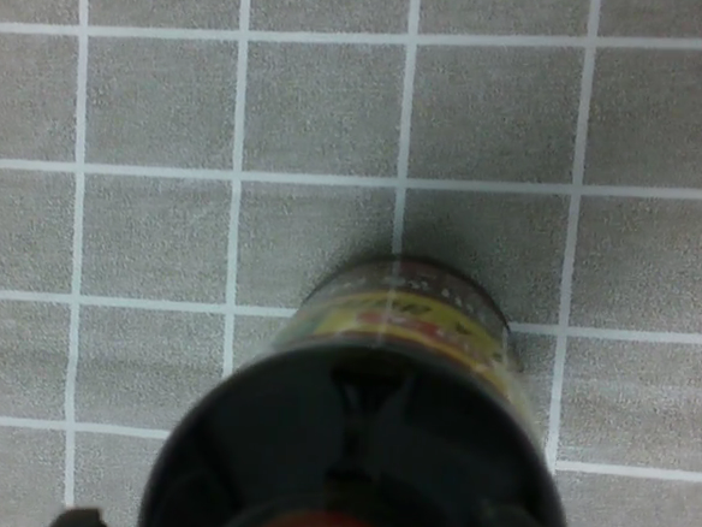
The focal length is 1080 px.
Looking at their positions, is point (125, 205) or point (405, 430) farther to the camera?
point (125, 205)

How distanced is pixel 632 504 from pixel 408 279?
4.39 inches

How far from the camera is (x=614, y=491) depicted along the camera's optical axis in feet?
1.052

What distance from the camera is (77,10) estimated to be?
0.325 metres

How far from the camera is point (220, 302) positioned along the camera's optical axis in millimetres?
327

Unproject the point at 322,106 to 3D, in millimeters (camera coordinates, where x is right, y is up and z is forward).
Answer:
(-8, 46, 321)

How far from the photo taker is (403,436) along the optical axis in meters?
0.146

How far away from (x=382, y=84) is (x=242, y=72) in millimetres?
42

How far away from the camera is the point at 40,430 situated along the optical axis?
33.4 cm

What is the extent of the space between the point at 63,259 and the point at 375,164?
0.101m

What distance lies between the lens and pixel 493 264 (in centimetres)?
31.9

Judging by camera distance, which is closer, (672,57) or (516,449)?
(516,449)

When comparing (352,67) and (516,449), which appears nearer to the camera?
(516,449)

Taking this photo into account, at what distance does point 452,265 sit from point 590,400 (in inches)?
2.19

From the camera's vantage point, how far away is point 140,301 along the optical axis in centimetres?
32.9

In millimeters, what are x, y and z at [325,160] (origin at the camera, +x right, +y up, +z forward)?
(-8, 30, 322)

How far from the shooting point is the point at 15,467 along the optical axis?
33.6 centimetres

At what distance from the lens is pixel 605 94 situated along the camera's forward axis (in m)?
0.313

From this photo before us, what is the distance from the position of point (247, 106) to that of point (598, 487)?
0.498 feet

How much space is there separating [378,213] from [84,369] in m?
0.103

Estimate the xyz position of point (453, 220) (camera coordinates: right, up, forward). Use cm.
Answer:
(3.0, 1.2, 31.9)
